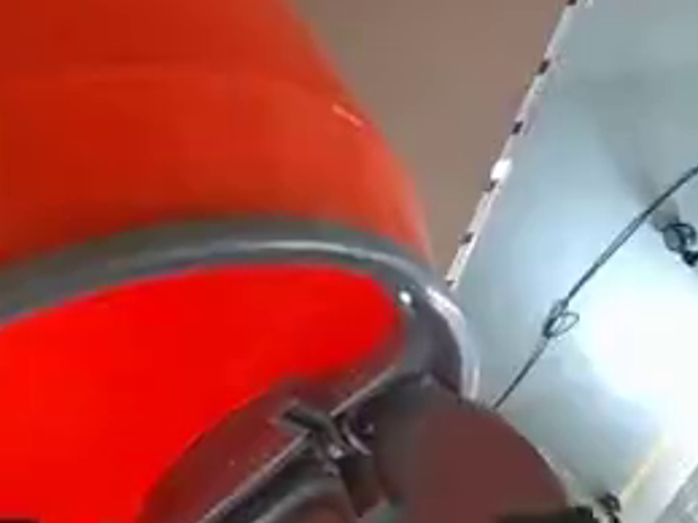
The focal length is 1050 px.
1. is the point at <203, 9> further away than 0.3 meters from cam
Nope.
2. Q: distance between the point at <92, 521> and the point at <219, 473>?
0.038 meters.
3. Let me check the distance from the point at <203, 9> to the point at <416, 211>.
0.063 meters.
